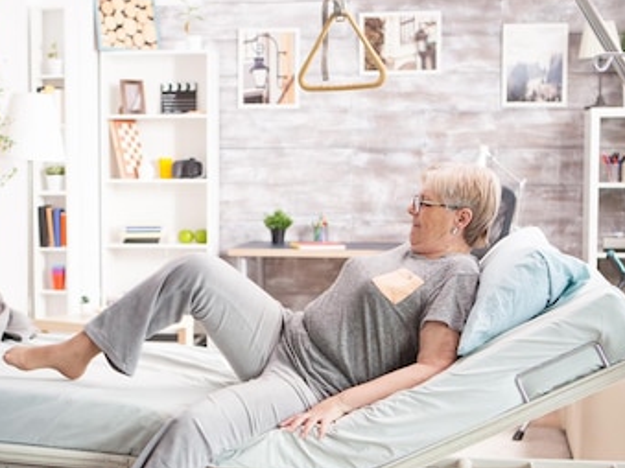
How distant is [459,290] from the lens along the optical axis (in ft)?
10.2

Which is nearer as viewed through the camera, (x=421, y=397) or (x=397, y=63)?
(x=421, y=397)

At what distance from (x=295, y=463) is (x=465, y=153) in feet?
13.9

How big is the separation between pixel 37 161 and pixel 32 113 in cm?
35

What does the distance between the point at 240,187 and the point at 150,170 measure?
19.0 inches

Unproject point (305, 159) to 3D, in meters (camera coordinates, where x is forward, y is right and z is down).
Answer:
(7.05, -0.04, -0.38)

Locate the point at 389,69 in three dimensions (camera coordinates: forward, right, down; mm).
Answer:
(6929, 388, -831)

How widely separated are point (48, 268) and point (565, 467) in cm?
425

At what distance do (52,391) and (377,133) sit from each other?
4.21m

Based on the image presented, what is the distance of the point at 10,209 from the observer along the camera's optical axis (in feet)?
22.3

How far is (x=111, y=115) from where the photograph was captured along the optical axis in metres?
7.01

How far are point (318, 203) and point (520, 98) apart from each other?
115 cm

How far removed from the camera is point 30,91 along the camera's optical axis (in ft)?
22.5

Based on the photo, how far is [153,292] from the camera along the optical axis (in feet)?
10.1

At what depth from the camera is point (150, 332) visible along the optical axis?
122 inches

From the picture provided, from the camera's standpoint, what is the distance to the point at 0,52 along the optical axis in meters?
6.71

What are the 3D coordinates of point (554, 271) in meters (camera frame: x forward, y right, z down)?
(3.15, 0.55, 0.09)

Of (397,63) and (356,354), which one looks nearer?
(356,354)

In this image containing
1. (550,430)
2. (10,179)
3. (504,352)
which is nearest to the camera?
(504,352)

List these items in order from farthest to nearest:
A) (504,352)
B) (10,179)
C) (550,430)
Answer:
(10,179)
(550,430)
(504,352)

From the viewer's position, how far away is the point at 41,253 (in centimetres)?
696

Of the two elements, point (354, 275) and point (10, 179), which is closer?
point (354, 275)

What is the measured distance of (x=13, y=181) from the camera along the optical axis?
679cm
